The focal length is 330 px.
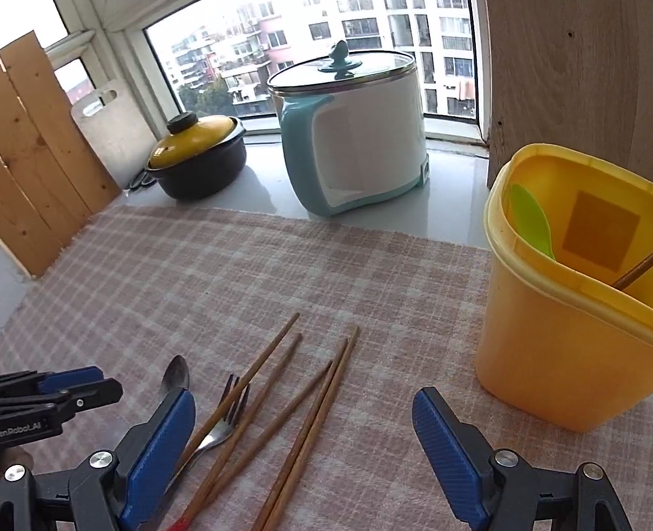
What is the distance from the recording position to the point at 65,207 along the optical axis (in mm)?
503

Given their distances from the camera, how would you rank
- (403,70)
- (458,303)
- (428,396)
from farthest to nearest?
(403,70) → (458,303) → (428,396)

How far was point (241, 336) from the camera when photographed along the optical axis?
28.5cm

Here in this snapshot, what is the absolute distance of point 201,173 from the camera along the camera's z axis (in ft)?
1.455

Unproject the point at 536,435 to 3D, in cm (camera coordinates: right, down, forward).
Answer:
(14.9, 11.1, 17.5)

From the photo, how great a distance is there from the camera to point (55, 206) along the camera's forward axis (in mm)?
484

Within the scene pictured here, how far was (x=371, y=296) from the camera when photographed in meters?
0.287

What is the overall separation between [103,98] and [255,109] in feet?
1.110

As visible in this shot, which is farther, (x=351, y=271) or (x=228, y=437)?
(x=351, y=271)

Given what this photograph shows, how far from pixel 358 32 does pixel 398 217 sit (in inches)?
12.48

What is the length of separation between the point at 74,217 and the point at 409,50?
0.675 meters

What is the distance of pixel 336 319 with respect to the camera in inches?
10.92

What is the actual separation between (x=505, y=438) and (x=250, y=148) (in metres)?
0.581

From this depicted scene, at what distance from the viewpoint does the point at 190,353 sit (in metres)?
0.281

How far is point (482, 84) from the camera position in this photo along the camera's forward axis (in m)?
0.379

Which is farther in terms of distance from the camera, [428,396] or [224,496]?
[224,496]

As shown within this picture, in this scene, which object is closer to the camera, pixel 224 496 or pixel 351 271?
pixel 224 496

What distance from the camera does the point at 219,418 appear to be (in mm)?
228

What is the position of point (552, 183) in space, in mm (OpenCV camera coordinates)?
(141, -55, 169)

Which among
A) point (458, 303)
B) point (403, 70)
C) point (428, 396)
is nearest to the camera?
point (428, 396)

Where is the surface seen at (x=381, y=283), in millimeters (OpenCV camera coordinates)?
(49, 16, 295)

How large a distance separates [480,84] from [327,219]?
11.87 inches

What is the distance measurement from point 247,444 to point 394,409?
111 millimetres
